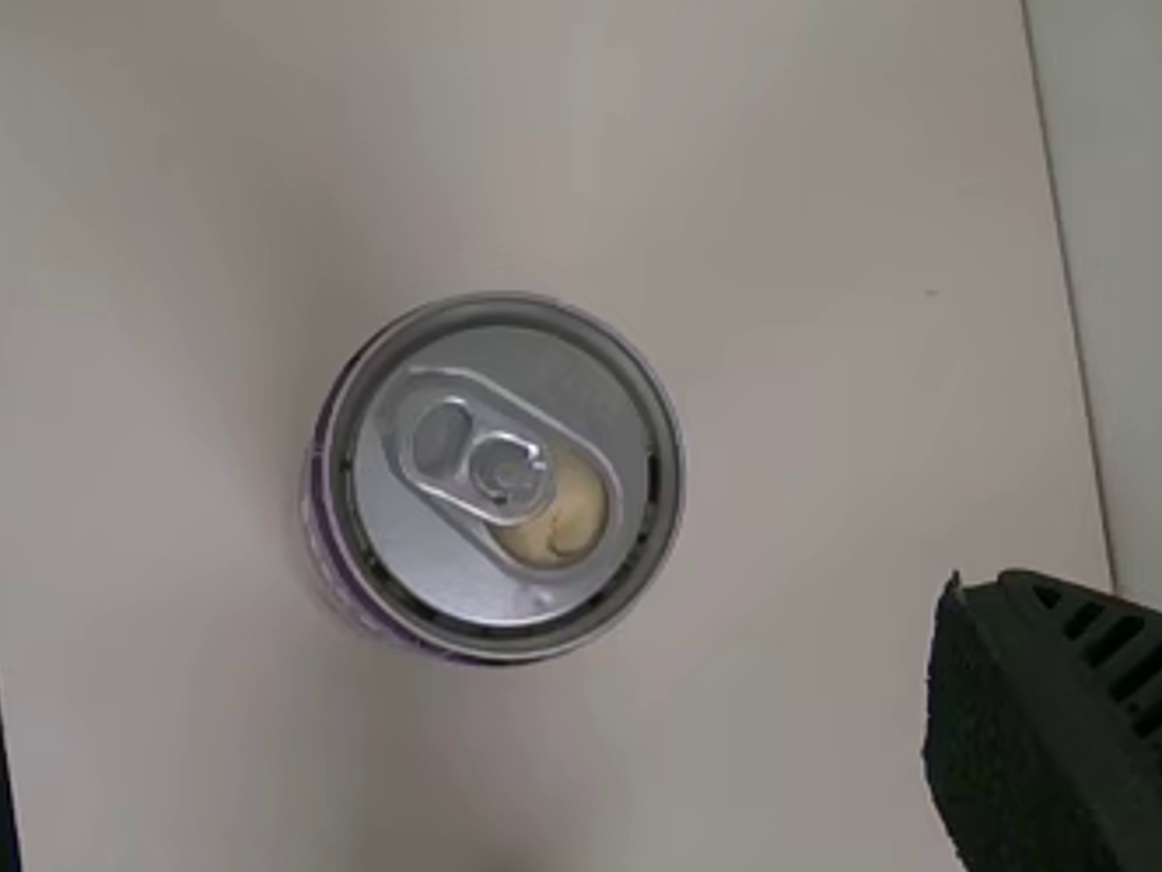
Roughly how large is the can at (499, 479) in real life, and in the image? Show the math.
Real span ~ 5.6 cm
Opposite edges: (320, 420), (672, 537)
Apparent span = sqrt((672 - 320)**2 + (537 - 420)**2) = 371 px
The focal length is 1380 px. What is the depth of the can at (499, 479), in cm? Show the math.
Depth = focal length * real span / apparent span = 1380 * 5.6 / 371 = 20.8 cm
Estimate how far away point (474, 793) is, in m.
0.350
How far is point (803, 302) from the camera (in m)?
0.379
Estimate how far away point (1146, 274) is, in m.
0.371
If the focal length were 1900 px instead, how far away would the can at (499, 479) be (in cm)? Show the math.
Depth = focal length * real span / apparent span = 1900 * 5.6 / 371 = 28.7 cm
